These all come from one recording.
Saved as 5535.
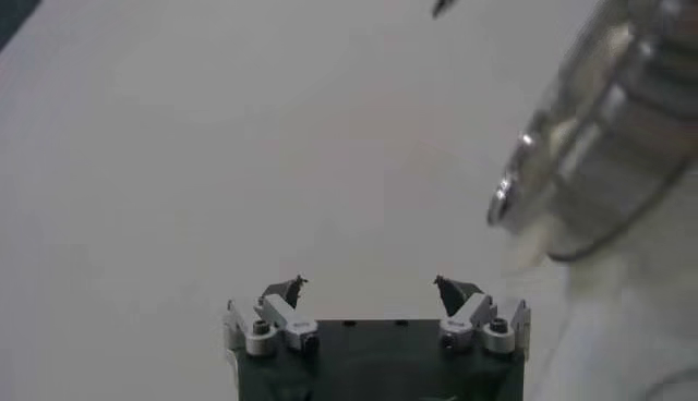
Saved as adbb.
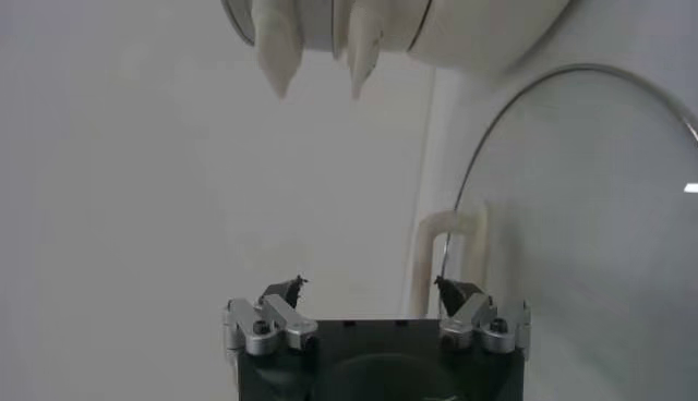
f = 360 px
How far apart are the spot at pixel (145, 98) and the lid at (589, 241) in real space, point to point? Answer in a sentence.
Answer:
The Euclidean distance from the spot at pixel (145, 98) to the lid at (589, 241) measures 0.61 m.
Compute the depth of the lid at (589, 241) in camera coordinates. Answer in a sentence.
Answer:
The camera depth at the lid at (589, 241) is 0.19 m.
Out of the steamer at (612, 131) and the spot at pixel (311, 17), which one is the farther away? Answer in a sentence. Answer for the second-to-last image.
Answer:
Between the steamer at (612, 131) and the spot at pixel (311, 17), the more distant from the lens is the spot at pixel (311, 17).
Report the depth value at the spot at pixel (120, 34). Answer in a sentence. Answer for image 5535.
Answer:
The estimated depth of the spot at pixel (120, 34) from the camera is 0.81 m.
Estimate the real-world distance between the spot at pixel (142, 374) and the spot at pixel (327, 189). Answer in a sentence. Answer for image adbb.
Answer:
distance from the spot at pixel (142, 374) to the spot at pixel (327, 189) is roughly 0.43 m
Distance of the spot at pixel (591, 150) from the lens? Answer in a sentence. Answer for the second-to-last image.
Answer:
From where the picture was taken, the spot at pixel (591, 150) is about 0.25 m away.
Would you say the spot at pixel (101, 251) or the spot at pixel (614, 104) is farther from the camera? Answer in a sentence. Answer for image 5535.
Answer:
From the camera's viewpoint, the farther of the spot at pixel (101, 251) and the spot at pixel (614, 104) is the spot at pixel (101, 251).
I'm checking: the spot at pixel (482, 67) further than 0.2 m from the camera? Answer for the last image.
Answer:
yes
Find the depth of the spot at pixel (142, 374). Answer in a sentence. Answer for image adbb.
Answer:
The spot at pixel (142, 374) is at a depth of 0.58 m.
